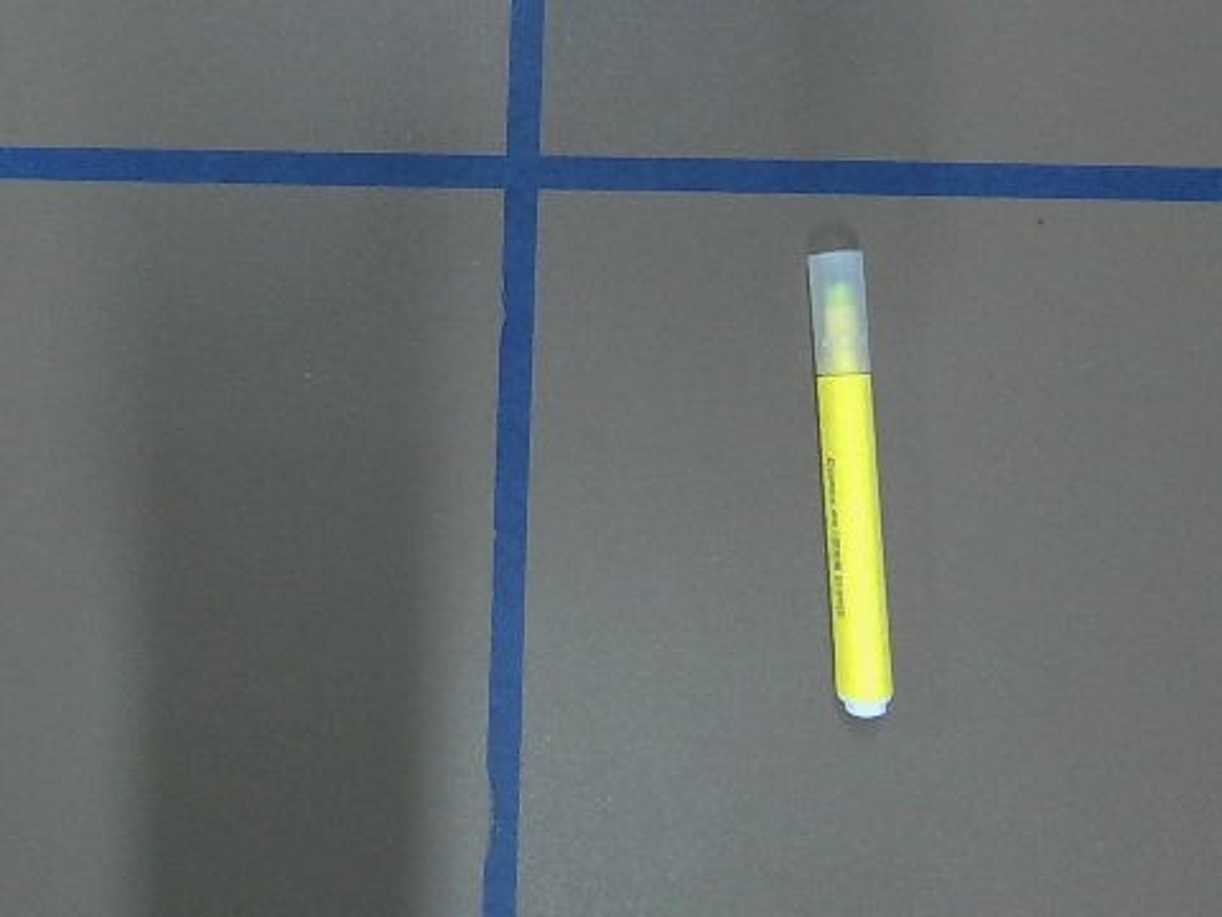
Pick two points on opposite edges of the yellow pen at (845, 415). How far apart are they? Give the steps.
True span ≈ 13.3 cm
Endpoints: (834, 253), (866, 716)
Span in pixels = √((866 - 834)² + (716 - 253)²) = 464 px
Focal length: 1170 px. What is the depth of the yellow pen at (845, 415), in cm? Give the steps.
Distance from the camera = focal length · true span / span in pixels = 1170 · 13.3 / 464 = 33.5 cm
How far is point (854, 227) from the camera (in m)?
0.349
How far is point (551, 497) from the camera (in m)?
0.354
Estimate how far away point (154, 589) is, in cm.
36.0
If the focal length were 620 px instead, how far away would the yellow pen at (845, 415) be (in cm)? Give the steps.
Distance from the camera = focal length · true span / span in pixels = 620 · 13.3 / 464 = 17.8 cm
